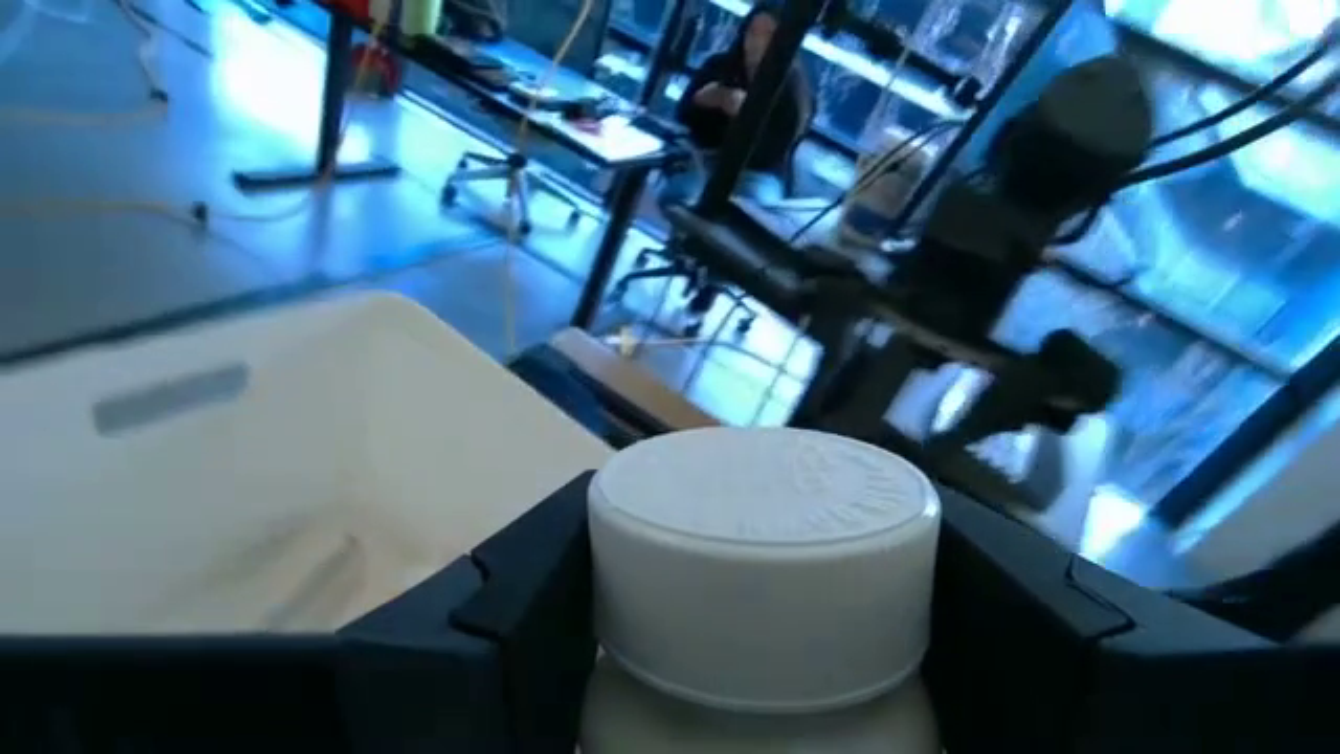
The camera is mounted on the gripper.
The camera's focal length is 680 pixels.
the ribbed cap grip opening (meters) ... 0.04
the ribbed cap at (x=765, y=503) ↔ the white pill bottle at (x=765, y=549) distance (meters) ... 0.01
the ribbed cap depth estimate (meters) ... 0.08
the white pill bottle z-depth (meters) ... 0.07
